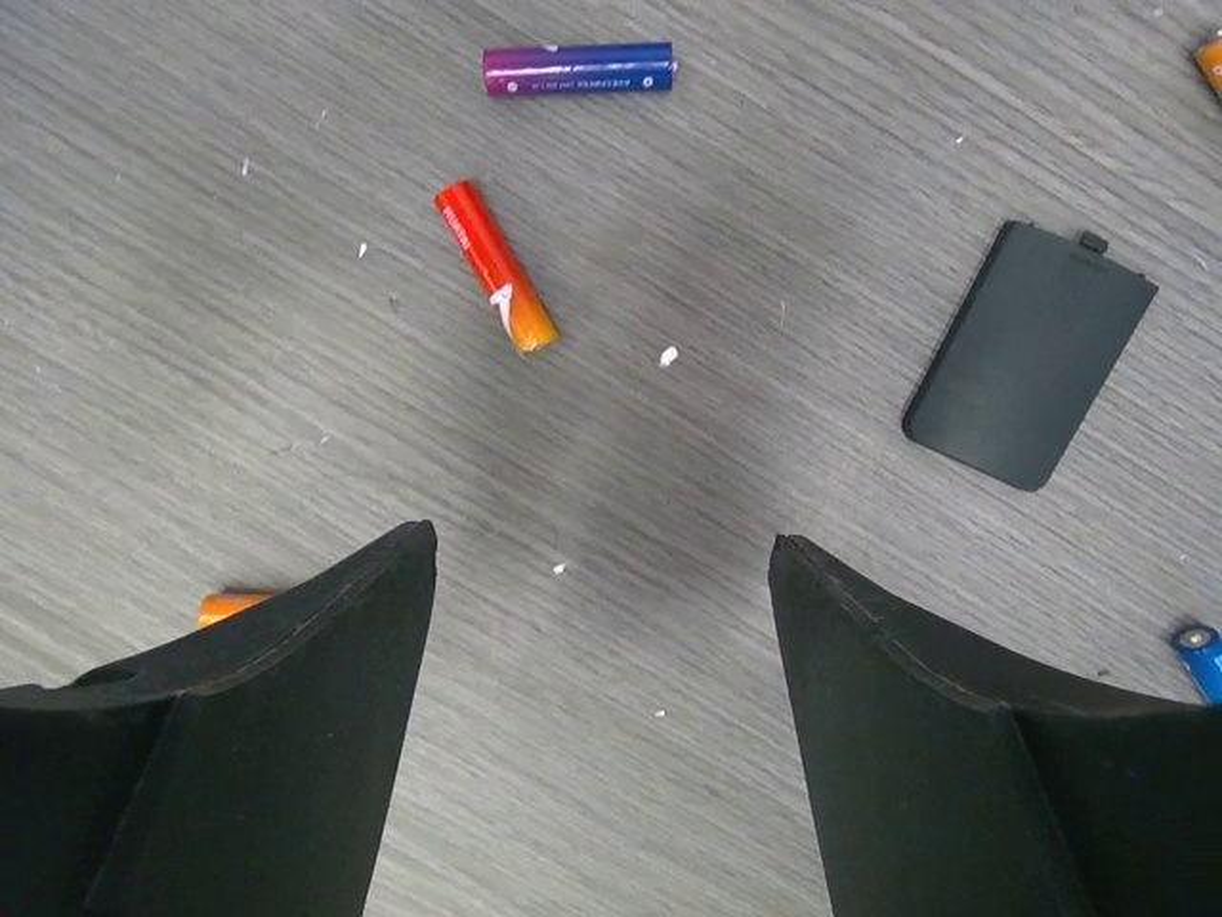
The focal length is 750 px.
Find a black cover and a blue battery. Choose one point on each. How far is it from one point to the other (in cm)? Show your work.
Black cover: pixel (1051, 314), depth ≈ 17.3 cm
Blue battery: pixel (1190, 650), depth ≈ 18.6 cm
Difference in the image plane ≈ 9.2 cm
Depth difference = 18.6 − 17.3 = 1.3 cm
Distance = √(difference in the image plane² + depth difference²) = √(9.2² + 1.3²) = 9.3 cm
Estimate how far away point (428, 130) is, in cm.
17.8
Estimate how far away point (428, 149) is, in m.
0.18
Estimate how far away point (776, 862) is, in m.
0.21
